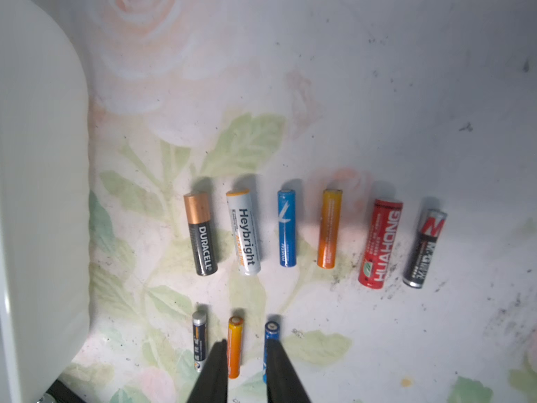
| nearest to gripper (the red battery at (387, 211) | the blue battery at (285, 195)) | the blue battery |
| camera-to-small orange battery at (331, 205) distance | 13.0 cm |
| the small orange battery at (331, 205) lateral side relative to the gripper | right |
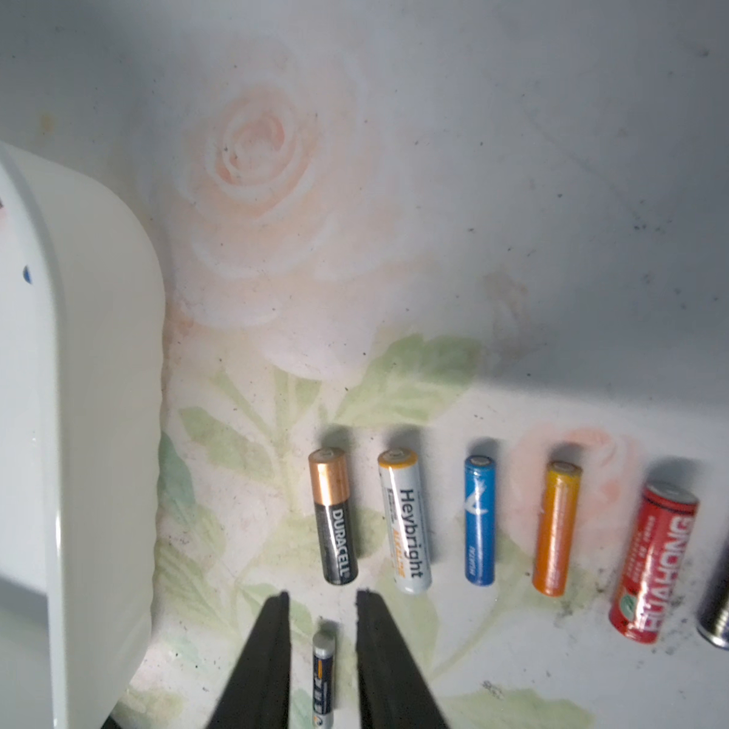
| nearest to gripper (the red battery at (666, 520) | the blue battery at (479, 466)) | the blue battery |
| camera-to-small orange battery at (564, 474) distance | 13.1 cm |
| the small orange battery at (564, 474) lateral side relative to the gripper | right |
